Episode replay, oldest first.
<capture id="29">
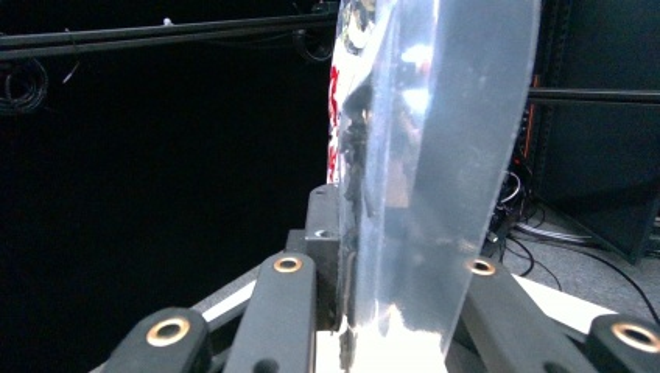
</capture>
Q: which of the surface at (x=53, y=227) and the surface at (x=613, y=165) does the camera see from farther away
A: It's the surface at (x=613, y=165).
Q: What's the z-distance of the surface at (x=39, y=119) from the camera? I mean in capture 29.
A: 0.688 metres.
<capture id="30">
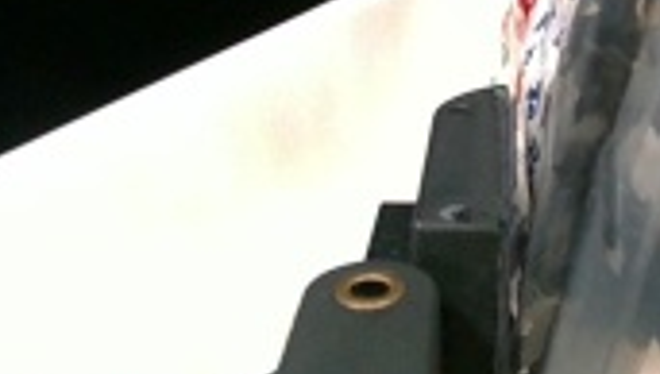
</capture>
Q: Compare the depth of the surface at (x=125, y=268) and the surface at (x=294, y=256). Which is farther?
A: That would be the surface at (x=294, y=256).
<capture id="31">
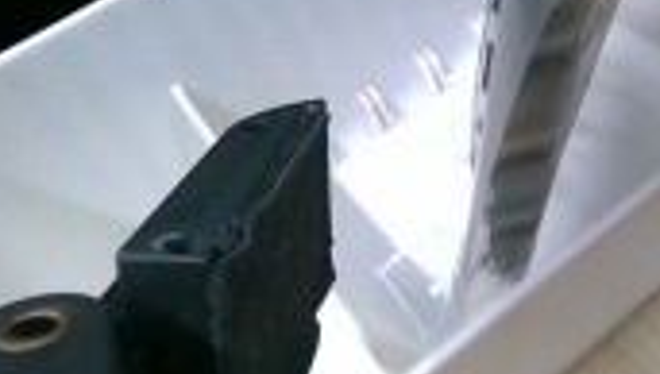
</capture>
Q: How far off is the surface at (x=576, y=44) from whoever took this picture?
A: I'd estimate 0.148 metres.
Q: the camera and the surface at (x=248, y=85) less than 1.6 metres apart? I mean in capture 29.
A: Yes.
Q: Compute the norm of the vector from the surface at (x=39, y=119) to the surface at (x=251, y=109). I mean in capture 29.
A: Around 0.516 metres.
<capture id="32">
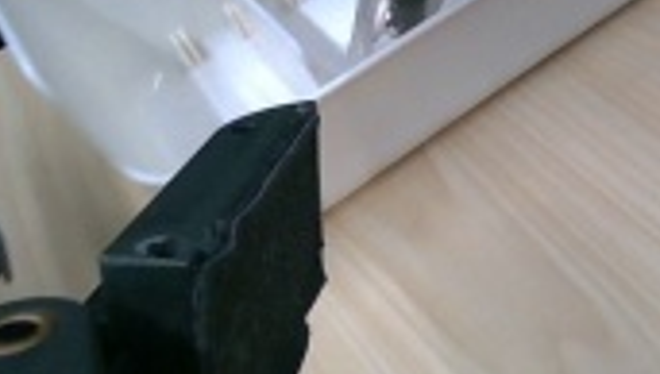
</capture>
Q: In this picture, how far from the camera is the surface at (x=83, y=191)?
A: The depth is 0.357 metres.
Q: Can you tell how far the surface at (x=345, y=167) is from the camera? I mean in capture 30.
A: Close to 0.265 metres.
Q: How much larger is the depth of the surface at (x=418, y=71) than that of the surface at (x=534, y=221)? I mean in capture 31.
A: Looks like 0.131 metres.
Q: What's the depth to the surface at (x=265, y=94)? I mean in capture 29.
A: Roughly 1.075 metres from the viewpoint.
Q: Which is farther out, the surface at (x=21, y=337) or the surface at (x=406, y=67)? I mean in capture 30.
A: The surface at (x=406, y=67) sits farther back.
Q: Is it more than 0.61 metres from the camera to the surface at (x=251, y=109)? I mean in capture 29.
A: Yes.
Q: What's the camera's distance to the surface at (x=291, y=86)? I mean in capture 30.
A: About 0.239 metres from the camera.
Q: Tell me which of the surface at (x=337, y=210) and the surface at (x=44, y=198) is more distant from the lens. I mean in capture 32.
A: Farther: the surface at (x=44, y=198)
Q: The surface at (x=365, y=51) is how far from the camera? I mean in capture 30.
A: Somewhere near 0.257 metres.
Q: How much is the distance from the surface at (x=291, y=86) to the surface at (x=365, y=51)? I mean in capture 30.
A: It's about 0.030 metres.
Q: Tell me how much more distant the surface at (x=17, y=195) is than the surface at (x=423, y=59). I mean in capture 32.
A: Just about 0.111 metres.
